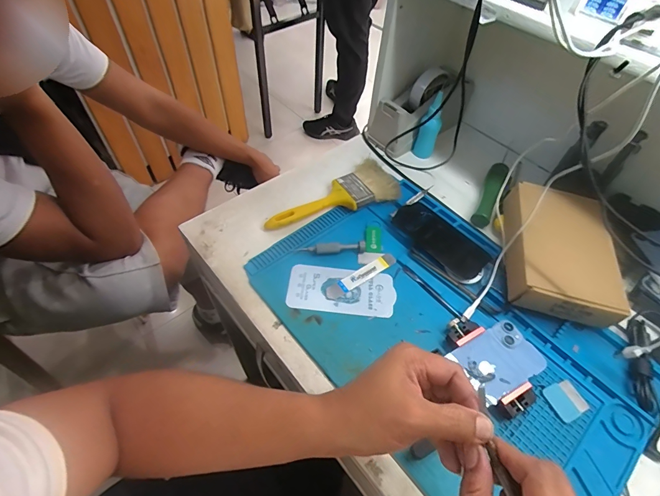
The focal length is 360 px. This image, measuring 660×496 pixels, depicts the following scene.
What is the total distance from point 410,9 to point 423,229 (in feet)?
1.135

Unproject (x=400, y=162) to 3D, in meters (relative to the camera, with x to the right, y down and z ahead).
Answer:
(0.134, -0.162, 0.674)

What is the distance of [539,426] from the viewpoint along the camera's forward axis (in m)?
0.402

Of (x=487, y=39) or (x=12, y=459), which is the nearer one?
(x=12, y=459)

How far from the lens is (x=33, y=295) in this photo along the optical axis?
1.985ft

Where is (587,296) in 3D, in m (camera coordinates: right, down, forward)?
(0.313, 0.059, 0.432)

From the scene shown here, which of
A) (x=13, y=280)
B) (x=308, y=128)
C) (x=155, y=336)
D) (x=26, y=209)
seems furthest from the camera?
(x=308, y=128)

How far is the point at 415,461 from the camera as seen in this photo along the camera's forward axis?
1.229 ft

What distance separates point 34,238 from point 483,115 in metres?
0.800

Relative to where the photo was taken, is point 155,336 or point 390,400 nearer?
point 390,400

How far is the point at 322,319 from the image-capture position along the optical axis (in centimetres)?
46.7

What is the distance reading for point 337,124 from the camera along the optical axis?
5.886 feet

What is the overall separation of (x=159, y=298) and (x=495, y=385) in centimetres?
52.7

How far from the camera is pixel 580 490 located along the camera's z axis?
0.365m

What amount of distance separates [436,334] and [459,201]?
0.261 meters

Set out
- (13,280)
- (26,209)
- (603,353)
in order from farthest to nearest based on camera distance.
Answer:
(13,280) > (26,209) > (603,353)

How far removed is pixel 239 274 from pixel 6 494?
1.031 ft

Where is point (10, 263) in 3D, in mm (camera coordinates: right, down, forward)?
(-571, 28, 636)

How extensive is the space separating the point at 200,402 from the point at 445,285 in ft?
1.113

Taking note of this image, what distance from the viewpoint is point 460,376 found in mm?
297

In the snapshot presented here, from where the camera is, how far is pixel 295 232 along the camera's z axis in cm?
55.0

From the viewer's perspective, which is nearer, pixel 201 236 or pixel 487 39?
pixel 201 236

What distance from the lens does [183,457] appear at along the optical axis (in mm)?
318
